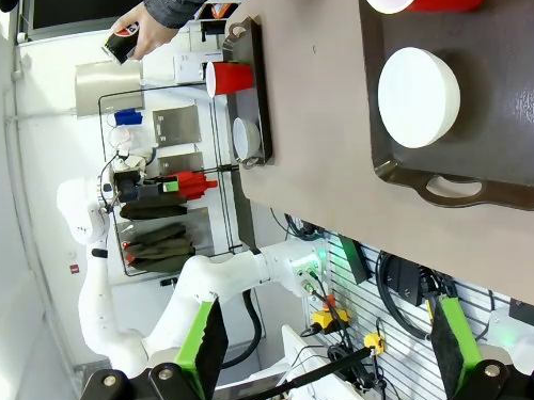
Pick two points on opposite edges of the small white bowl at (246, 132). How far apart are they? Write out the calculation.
Physical size: about 10.7 cm
Edge pixels: (246, 120), (246, 159)
Size in the image = 159 - 120 = 39 px
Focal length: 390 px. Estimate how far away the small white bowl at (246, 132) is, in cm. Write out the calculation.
Depth = focal length * physical size / size in the image = 390 * 10.7 / 39 = 107.0 cm
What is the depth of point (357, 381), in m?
1.097
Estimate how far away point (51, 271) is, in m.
3.854
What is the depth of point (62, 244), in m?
3.859
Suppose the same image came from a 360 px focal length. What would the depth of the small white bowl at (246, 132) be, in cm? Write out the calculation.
Depth = focal length * physical size / size in the image = 360 * 10.7 / 39 = 98.8 cm
